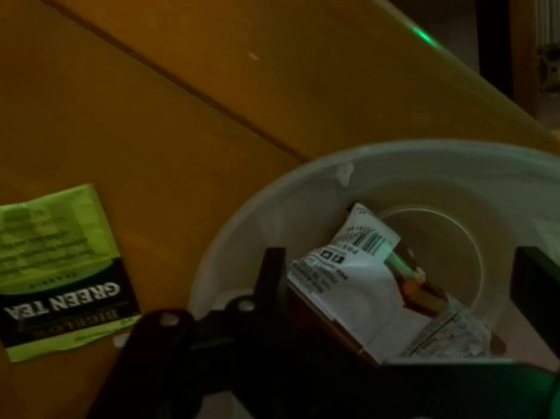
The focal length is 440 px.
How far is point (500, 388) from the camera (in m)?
0.088
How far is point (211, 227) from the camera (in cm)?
21.8
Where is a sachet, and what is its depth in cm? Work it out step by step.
Location: (47, 276)
Endpoints: (17, 203), (71, 348)
Apparent span = √((71 − 17)² + (348 − 203)²) = 155 px
Actual span ≈ 7.6 cm
Depth = focal length × actual span ÷ apparent span = 440 × 7.6 ÷ 155 = 21.6 cm
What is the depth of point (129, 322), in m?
0.221
